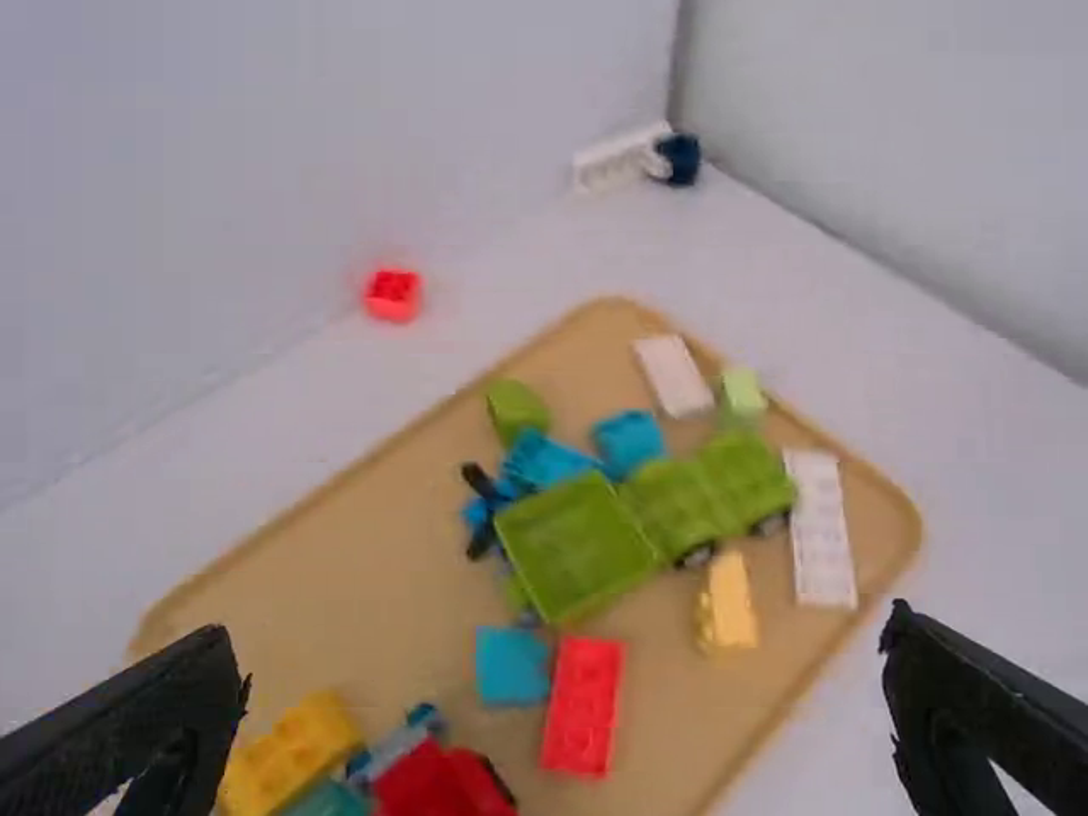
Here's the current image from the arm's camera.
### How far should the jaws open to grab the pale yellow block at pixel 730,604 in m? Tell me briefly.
I'd put it at 0.027 m.

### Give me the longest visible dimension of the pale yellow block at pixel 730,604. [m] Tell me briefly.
Probably 0.046 m.

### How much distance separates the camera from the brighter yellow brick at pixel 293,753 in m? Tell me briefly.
It's roughly 0.302 m from the lens.

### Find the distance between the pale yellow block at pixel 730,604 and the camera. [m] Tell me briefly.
Depth: 0.332 m.

